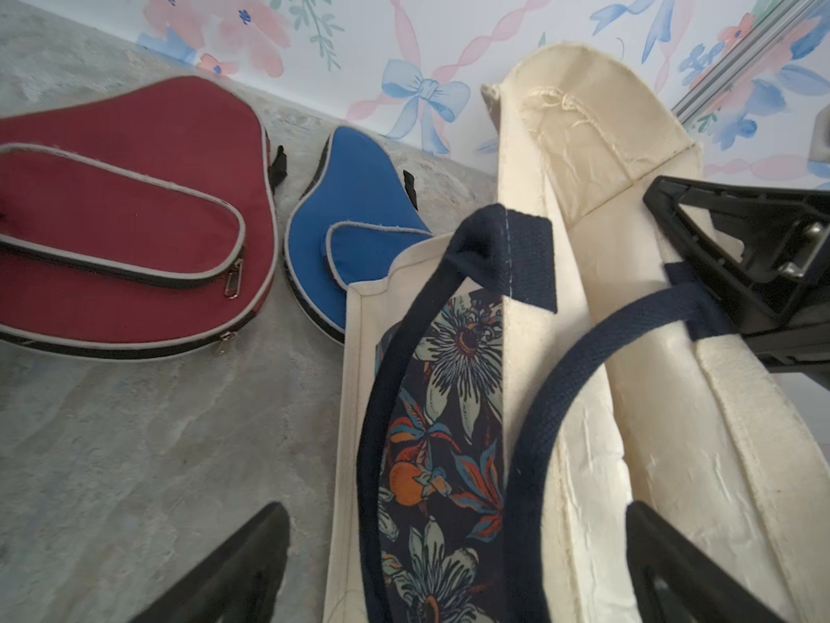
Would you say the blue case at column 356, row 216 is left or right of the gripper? left
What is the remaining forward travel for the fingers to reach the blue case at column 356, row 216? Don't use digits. twelve inches
